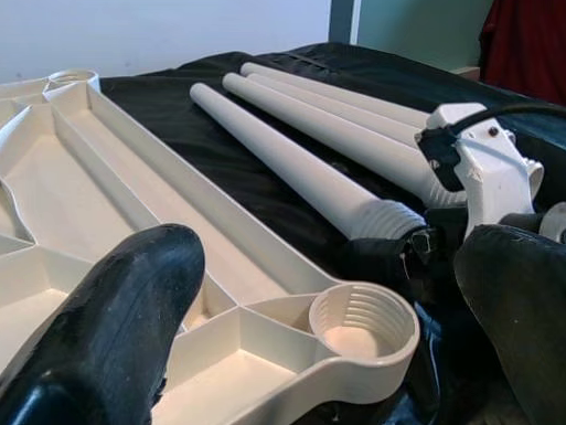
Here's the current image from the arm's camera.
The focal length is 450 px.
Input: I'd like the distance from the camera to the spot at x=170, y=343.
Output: ~8.7cm
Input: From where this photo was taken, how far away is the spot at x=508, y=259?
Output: ~8.2cm
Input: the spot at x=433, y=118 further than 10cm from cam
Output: yes
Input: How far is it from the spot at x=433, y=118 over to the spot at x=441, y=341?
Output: ~12.3cm
